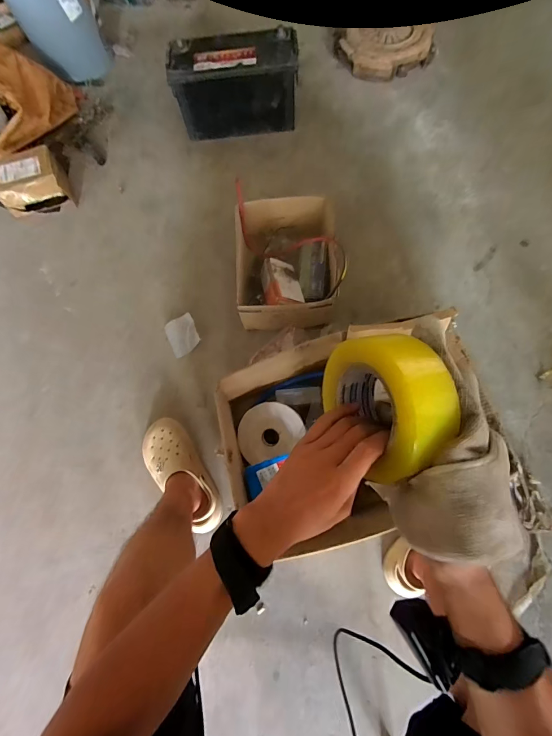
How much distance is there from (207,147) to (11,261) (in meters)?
0.83

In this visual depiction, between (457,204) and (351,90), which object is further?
(351,90)

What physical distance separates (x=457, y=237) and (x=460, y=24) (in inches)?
53.74

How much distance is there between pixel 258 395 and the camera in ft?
2.90

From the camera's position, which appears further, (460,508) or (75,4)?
(75,4)

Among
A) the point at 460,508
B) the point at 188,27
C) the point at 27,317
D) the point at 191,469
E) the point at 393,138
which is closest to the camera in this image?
the point at 460,508

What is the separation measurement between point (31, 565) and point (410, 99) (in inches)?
78.35

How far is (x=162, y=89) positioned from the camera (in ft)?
4.89

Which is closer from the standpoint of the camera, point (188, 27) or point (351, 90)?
point (351, 90)

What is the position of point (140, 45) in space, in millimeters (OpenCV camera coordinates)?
(-646, -1542, 1654)

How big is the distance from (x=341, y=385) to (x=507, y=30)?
2.24 meters

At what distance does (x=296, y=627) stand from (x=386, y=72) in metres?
1.93

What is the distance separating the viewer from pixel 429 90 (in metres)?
1.38

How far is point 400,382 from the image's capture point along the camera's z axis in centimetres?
26.1

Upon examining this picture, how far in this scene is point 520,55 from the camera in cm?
147.0

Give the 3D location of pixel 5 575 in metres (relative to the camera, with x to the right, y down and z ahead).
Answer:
(-0.661, 0.508, 0.845)

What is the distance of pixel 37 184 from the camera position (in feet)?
3.92

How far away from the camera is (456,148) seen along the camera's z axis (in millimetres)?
1243

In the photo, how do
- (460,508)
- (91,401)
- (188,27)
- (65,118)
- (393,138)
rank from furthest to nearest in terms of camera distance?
(188,27), (65,118), (393,138), (91,401), (460,508)

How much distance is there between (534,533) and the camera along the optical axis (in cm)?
79.9

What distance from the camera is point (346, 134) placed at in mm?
1331

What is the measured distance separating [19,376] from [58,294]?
301 mm

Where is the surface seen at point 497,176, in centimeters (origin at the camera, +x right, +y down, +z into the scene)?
(73.9, -63.9, 115.4)
